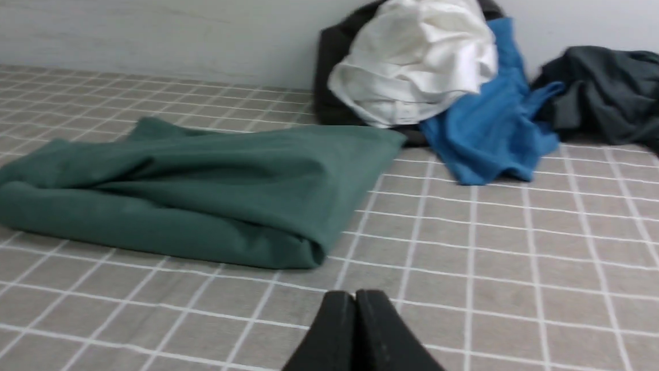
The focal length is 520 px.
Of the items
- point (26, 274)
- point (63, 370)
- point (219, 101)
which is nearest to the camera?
point (63, 370)

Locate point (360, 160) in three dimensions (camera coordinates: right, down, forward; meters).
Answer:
(0.030, -0.023, 0.490)

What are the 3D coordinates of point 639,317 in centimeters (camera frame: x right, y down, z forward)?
(21.2, 9.0, 35.2)

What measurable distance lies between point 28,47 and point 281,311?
0.772 meters

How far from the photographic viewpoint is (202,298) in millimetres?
379

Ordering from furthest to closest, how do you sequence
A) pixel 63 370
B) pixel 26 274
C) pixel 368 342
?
pixel 26 274
pixel 63 370
pixel 368 342

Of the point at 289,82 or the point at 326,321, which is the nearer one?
the point at 326,321

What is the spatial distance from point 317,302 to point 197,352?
0.087m

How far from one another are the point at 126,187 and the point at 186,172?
5.4cm

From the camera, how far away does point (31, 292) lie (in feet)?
1.295

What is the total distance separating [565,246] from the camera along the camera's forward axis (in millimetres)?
427

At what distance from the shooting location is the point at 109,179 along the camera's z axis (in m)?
0.473

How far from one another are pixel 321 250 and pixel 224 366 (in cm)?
11.3

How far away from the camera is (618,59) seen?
54.4cm

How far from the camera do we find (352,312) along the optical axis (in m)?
0.101

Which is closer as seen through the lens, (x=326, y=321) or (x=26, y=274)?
(x=326, y=321)

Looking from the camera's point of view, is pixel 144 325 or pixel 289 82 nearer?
pixel 144 325

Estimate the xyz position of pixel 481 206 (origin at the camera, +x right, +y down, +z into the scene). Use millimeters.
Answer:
(143, 19, 487)

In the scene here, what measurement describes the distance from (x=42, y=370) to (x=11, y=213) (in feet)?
0.585

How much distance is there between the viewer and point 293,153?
45.3 centimetres

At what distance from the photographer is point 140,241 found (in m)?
0.423

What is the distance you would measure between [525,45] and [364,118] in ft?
0.831

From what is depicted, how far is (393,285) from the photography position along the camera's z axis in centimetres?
38.7
